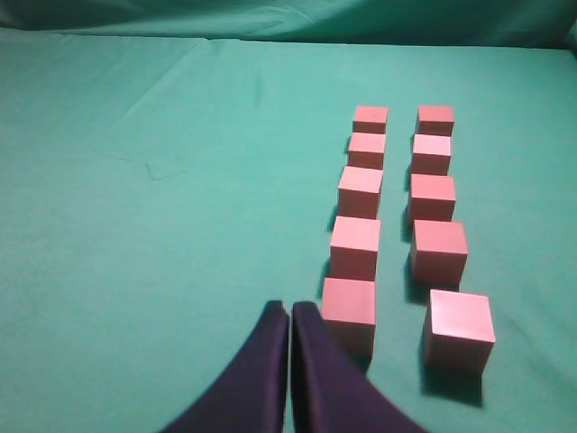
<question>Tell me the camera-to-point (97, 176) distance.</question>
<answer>15.8 inches</answer>
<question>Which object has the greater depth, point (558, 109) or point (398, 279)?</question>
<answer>point (558, 109)</answer>
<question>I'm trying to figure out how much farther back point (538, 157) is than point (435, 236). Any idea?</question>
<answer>4.3 inches</answer>
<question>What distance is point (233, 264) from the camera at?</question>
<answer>12.0 inches</answer>
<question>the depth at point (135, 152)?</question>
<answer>17.0 inches</answer>
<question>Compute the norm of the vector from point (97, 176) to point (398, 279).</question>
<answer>10.9 inches</answer>
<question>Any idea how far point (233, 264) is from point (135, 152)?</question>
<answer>7.6 inches</answer>
